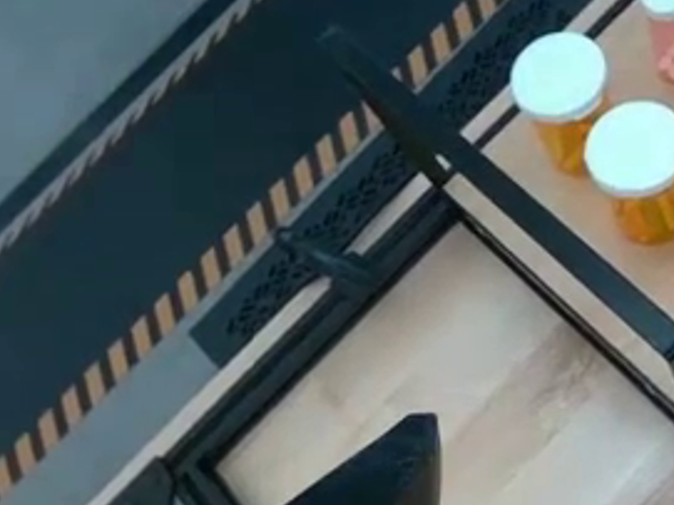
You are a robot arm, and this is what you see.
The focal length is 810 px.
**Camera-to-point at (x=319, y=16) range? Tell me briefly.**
Estimated at 179.6 cm.

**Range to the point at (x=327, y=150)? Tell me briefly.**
163.5 cm, roughly.

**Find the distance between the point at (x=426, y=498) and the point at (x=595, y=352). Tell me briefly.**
Estimated: 35.9 cm.

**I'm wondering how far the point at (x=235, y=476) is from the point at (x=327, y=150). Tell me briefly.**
roughly 118.9 cm

